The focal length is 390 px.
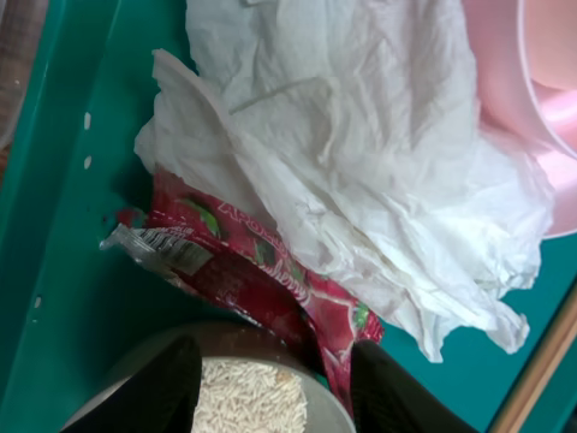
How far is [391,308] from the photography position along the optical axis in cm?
16.7

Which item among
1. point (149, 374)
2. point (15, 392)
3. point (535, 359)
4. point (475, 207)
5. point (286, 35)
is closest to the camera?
point (149, 374)

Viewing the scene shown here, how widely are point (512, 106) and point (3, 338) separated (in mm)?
219

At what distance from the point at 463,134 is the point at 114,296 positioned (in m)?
0.150

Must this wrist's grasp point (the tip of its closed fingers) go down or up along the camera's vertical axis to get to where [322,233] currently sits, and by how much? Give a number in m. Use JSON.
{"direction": "up", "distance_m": 0.027}

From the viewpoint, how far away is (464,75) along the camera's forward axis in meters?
0.120

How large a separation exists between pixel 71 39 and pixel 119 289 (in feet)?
0.323

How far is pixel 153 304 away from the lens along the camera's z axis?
17.1cm

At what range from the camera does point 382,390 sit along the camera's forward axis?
0.234 feet

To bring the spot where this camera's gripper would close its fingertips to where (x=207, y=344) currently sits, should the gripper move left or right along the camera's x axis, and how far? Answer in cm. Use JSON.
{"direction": "left", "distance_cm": 2.7}

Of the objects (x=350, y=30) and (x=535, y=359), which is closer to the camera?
(x=350, y=30)

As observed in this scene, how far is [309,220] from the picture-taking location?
147 mm

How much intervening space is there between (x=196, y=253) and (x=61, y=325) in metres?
0.082

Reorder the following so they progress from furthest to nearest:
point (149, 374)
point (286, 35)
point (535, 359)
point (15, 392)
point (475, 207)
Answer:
point (535, 359) > point (15, 392) > point (475, 207) > point (286, 35) > point (149, 374)

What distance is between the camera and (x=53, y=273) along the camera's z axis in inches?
6.22

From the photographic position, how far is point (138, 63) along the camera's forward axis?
14.5cm

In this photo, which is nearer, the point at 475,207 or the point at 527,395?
the point at 475,207

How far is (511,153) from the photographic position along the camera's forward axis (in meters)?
0.142

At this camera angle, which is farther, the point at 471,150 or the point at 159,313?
the point at 159,313

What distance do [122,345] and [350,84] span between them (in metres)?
0.146

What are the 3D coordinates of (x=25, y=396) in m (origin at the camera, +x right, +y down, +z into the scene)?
(-0.117, 0.080, 0.169)

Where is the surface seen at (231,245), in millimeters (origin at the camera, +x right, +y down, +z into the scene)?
(-19, 10, 130)

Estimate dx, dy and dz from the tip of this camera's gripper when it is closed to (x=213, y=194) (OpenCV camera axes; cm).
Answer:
(-2.2, -4.2, 3.8)

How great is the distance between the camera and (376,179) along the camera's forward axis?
0.441ft

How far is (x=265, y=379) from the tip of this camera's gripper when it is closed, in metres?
0.078

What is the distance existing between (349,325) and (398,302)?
0.92 inches

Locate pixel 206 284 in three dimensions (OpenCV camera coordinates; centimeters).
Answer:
(-2.9, 2.4, 13.8)
